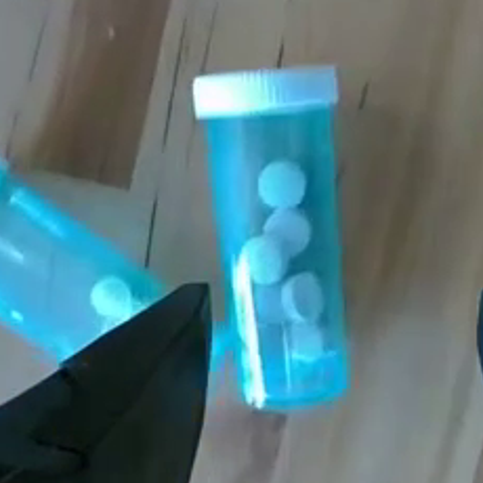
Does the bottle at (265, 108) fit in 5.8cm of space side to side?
yes

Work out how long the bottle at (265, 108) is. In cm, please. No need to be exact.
End to end, the bottle at (265, 108) spans about 7cm.

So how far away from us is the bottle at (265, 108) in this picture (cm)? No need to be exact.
The z-distance from the camera to the bottle at (265, 108) is 13cm.

